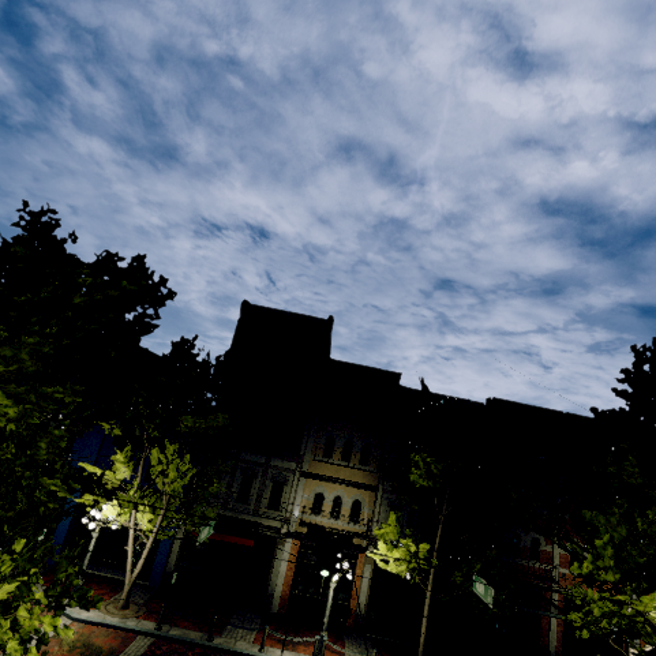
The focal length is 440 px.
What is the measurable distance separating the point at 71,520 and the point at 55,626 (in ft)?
68.2

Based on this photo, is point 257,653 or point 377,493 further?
point 377,493

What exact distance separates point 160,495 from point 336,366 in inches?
414

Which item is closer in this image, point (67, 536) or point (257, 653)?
point (257, 653)

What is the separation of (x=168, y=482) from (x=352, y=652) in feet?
32.3

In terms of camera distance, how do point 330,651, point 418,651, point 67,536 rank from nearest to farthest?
1. point 330,651
2. point 418,651
3. point 67,536

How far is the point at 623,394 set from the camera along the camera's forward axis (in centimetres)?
834

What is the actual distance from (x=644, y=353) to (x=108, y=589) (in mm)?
22720

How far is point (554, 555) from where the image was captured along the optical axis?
22.0 metres

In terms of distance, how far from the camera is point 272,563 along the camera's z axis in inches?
870

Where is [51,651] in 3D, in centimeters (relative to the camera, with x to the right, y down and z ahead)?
(-884, 1042, 1529)

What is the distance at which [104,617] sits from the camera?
17890 mm

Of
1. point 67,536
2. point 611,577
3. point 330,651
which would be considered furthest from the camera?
point 67,536

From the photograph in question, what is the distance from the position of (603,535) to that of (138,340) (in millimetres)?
23799

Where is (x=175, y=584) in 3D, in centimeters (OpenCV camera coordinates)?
(-715, 1221, 2202)

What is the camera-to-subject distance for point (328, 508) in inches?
902

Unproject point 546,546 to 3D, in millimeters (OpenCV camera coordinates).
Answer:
(11159, 11083, 22186)

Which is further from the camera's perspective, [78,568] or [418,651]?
[418,651]

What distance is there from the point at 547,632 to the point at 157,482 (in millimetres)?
19703

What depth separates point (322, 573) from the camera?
43.9 feet

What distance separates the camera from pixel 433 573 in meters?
18.8

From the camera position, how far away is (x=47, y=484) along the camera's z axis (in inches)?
211

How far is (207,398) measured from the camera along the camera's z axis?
20.3 meters
